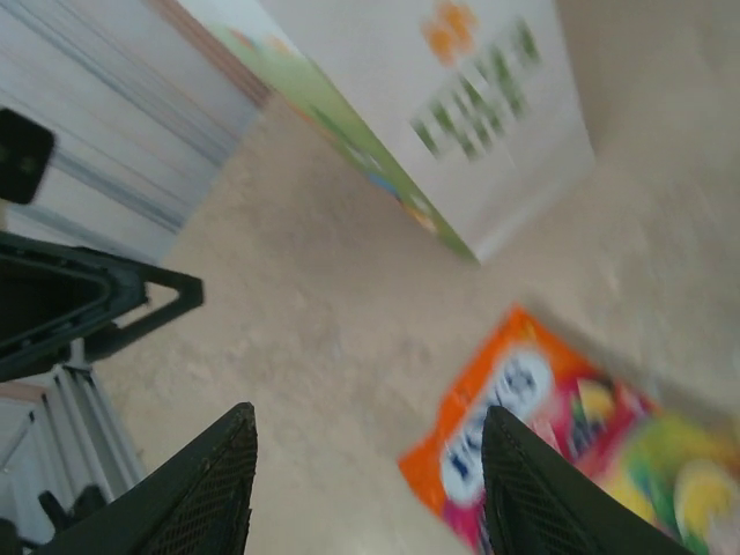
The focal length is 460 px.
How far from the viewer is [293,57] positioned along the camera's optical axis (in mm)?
192

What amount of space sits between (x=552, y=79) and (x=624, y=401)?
0.576 ft

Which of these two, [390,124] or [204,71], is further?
[204,71]

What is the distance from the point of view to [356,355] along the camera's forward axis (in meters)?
0.365

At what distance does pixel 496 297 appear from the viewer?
1.050 feet

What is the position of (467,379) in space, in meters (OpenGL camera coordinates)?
(0.064, -0.067, -0.292)

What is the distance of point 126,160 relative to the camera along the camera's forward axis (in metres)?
0.587

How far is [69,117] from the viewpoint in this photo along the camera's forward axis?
530 millimetres

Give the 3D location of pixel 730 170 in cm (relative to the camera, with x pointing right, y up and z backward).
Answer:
(21.8, 6.2, -27.1)

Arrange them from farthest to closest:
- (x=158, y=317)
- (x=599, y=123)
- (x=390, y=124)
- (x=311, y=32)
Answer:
1. (x=599, y=123)
2. (x=158, y=317)
3. (x=390, y=124)
4. (x=311, y=32)

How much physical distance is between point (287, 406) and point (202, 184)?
409mm

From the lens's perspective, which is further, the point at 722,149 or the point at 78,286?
the point at 722,149

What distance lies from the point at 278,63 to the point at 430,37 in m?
0.069

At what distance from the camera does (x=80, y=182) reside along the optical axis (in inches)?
22.16

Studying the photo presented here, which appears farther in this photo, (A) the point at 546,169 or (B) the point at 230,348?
(B) the point at 230,348

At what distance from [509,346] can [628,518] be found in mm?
227

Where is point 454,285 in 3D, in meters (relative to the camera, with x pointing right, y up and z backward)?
(0.066, -0.008, -0.342)

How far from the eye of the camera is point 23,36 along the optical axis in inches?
18.83

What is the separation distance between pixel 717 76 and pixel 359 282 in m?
0.291

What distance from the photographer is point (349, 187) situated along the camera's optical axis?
449 mm

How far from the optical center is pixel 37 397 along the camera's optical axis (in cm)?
63.0

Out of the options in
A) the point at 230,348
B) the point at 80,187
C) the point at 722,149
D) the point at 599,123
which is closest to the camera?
the point at 722,149

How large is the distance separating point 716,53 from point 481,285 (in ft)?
0.717
